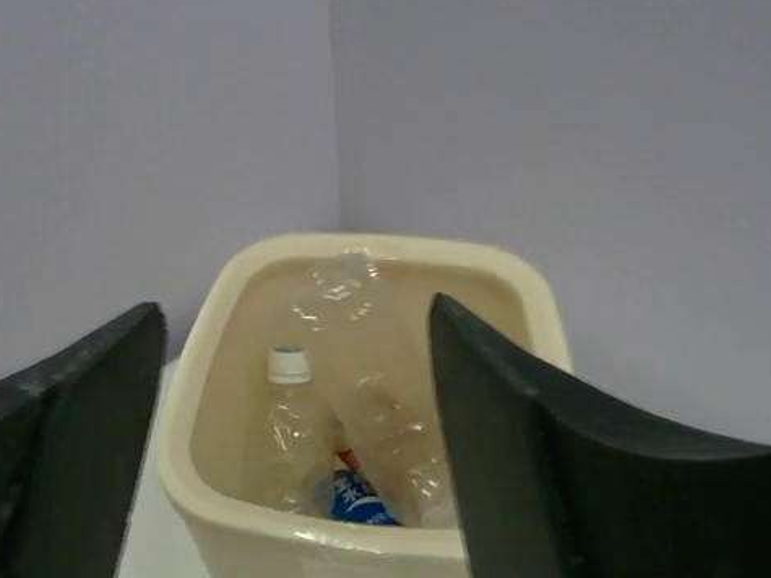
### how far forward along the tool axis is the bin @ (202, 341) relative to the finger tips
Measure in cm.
Projected onto the approach axis, the distance from the fingertips to the bin @ (202, 341) comes to 10.5 cm.

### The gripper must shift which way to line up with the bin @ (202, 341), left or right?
To center on the bin @ (202, 341), the arm must translate left.

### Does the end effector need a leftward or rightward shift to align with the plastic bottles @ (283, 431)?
The plastic bottles @ (283, 431) lies to the gripper's left.

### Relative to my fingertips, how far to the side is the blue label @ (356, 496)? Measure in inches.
The lateral move that lines the hand up with the blue label @ (356, 496) is 1.2 in right.

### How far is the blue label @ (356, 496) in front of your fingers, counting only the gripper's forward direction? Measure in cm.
Looking down the gripper's axis, the fingertips are behind the blue label @ (356, 496) by 6.0 cm.

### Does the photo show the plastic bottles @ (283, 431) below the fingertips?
Yes.

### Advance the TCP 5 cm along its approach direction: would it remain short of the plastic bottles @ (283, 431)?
yes

